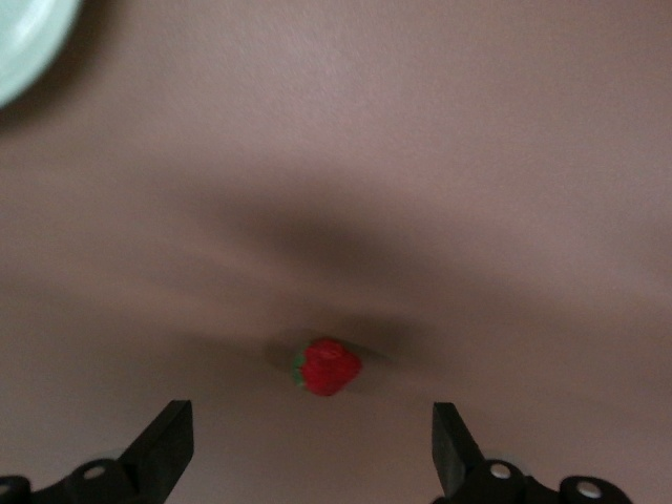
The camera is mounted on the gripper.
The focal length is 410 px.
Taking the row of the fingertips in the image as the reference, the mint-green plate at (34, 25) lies above it.
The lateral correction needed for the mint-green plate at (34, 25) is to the left.
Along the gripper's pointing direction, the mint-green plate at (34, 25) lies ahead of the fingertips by 2 centimeters.
